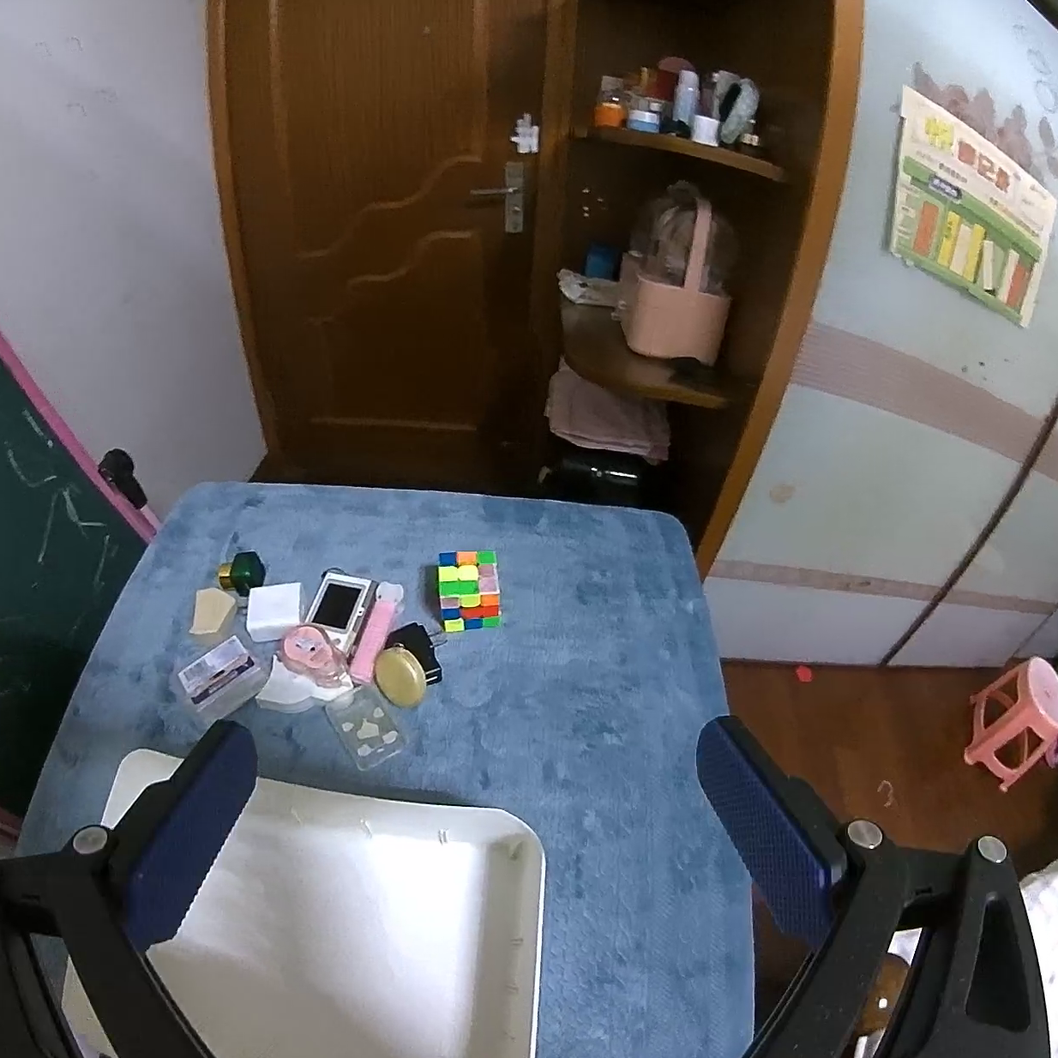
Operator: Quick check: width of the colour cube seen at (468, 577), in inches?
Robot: Around 2.2 in, I'd say.
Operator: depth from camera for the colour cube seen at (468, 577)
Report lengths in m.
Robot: Looks like 0.486 m.
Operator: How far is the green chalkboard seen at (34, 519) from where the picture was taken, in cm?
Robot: Depth: 51.9 cm.
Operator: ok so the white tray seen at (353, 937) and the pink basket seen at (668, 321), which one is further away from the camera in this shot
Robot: The more distant is the pink basket.
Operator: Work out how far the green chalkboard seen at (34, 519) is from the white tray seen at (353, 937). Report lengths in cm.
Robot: Best guess: 63.7 cm.
